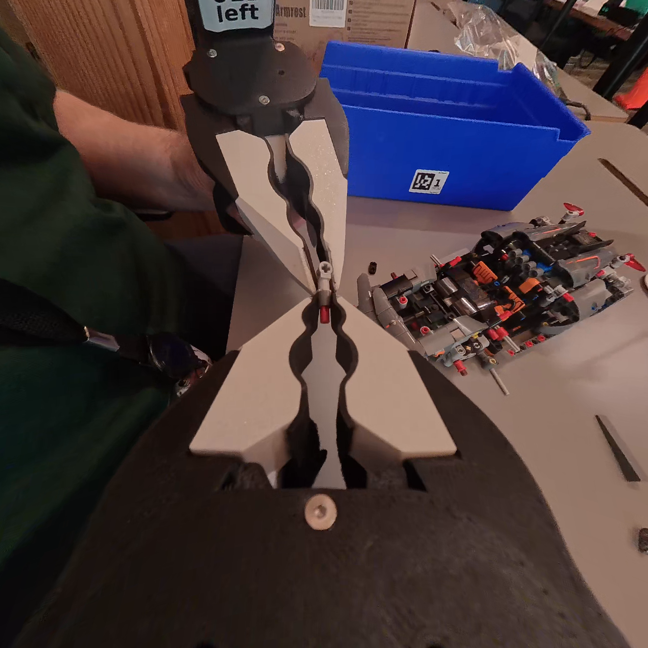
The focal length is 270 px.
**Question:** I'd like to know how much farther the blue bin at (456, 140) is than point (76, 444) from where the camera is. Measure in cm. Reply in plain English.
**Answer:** The front-to-back separation from point (76, 444) back to the blue bin at (456, 140) is 16.8 cm.

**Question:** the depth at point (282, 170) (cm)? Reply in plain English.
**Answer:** From the look of it, point (282, 170) is 17.9 cm from the camera.

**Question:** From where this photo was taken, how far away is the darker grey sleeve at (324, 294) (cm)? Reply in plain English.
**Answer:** Looking through the camera, the darker grey sleeve at (324, 294) is about 13.7 cm away.

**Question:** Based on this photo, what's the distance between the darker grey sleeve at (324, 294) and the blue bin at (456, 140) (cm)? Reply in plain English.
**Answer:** The distance of the darker grey sleeve at (324, 294) from the blue bin at (456, 140) is about 27.7 cm.

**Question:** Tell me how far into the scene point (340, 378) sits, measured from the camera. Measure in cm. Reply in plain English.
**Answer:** The z-distance from the camera to point (340, 378) is 22.8 cm.

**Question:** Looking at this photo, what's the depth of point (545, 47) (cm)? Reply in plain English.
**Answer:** From the lens, point (545, 47) is about 179.0 cm away.

